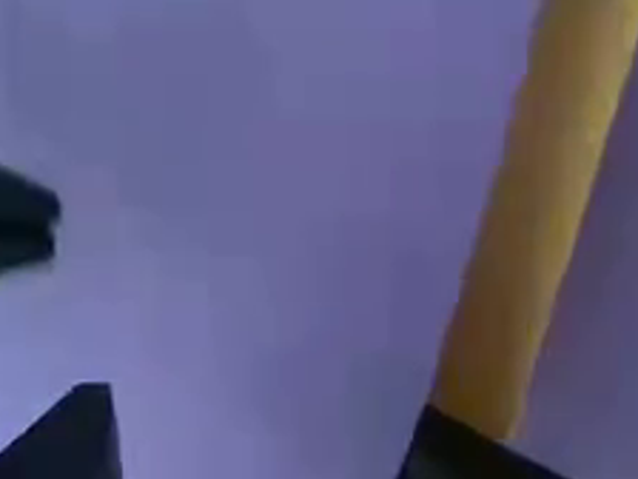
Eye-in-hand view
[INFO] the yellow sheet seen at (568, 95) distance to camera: 0.104 metres.
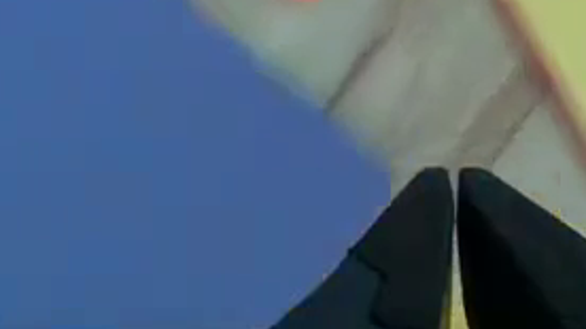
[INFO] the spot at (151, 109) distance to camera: 0.260 metres.
